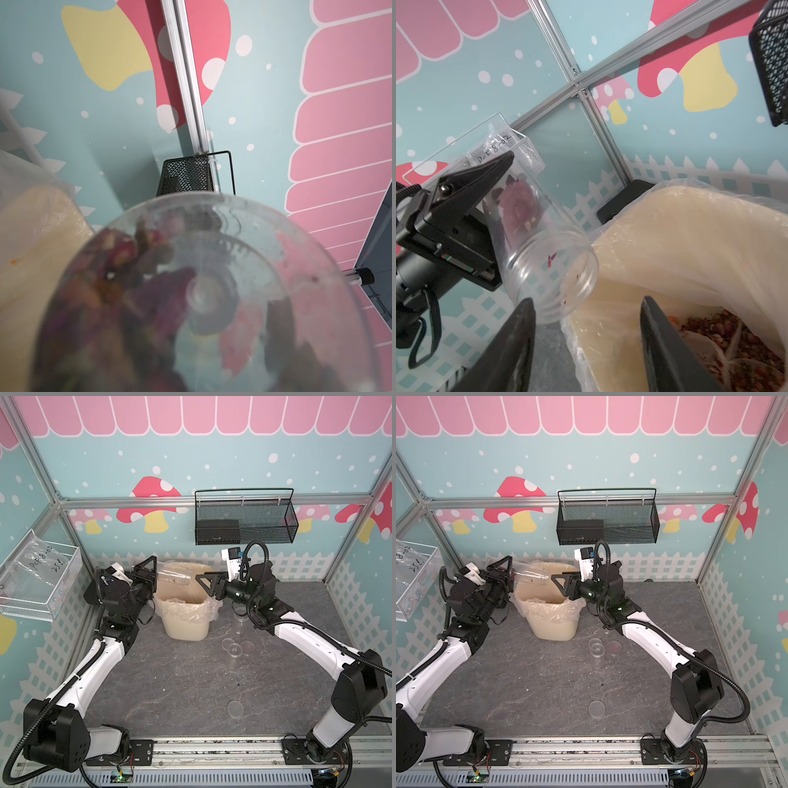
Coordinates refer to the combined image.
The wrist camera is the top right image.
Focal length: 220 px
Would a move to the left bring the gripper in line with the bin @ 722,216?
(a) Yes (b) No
b
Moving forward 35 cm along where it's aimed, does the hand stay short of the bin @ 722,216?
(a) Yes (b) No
b
